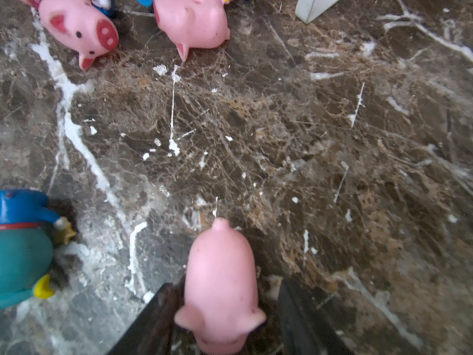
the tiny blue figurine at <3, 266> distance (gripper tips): 10 cm
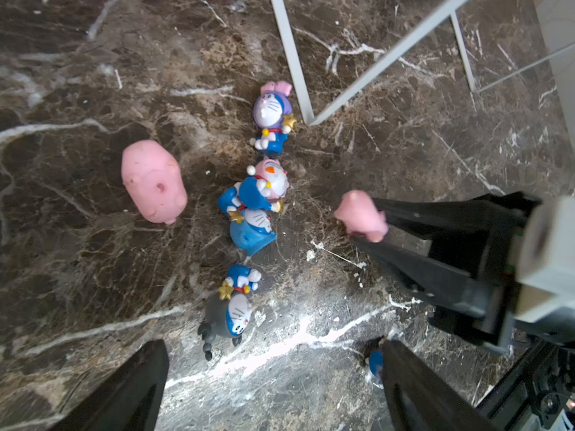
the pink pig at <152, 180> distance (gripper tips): 11 cm
